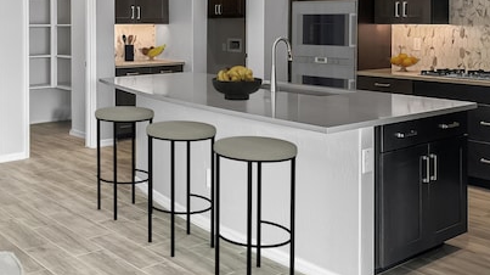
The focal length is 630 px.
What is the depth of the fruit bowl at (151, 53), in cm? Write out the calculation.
Edge pixels: (140, 50), (165, 46)
Real size: about 31.2 cm
Apparent size = sqrt((165 - 140)^2 + (50 - 46)^2) = 25 px
Depth = focal length * real size / apparent size = 630 * 31.2 / 25 = 786.2 cm
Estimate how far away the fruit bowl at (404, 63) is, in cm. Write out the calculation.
Edge pixels: (391, 56), (416, 64)
Real size: about 24.8 cm
Apparent size = sqrt((416 - 391)^2 + (64 - 56)^2) = 26 px
Depth = focal length * real size / apparent size = 630 * 24.8 / 26 = 600.9 cm
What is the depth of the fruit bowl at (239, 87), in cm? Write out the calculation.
Edge pixels: (212, 84), (261, 84)
Real size: about 29.2 cm
Apparent size = 261 - 212 = 49 px
Depth = focal length * real size / apparent size = 630 * 29.2 / 49 = 375.4 cm
